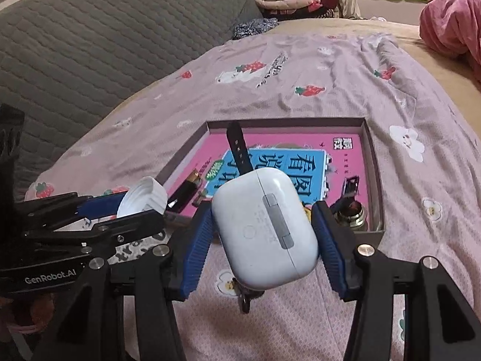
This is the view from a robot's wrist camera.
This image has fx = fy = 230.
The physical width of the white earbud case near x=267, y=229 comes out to 0.04 metres.
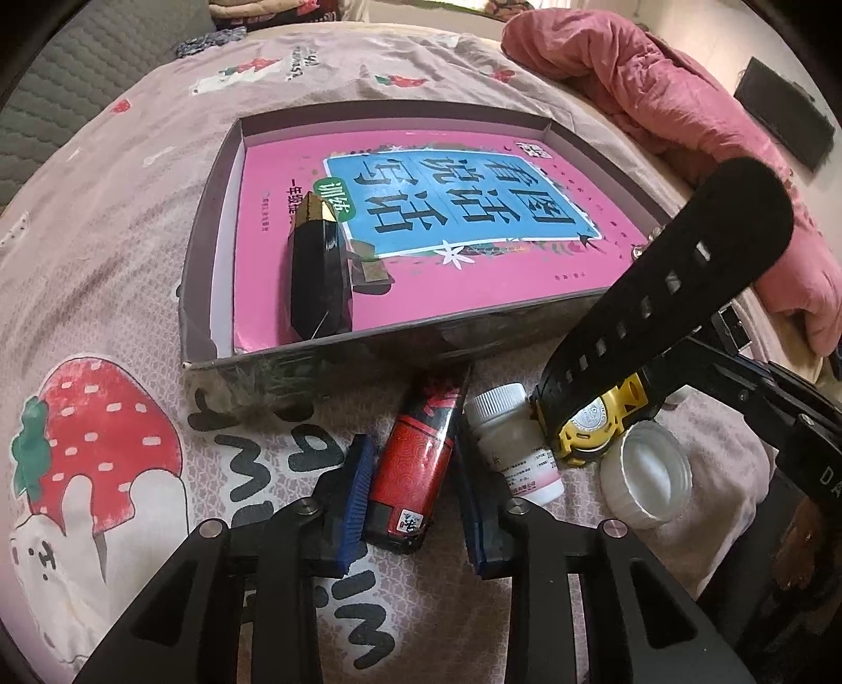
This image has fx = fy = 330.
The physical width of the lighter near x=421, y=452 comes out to 0.02 metres.
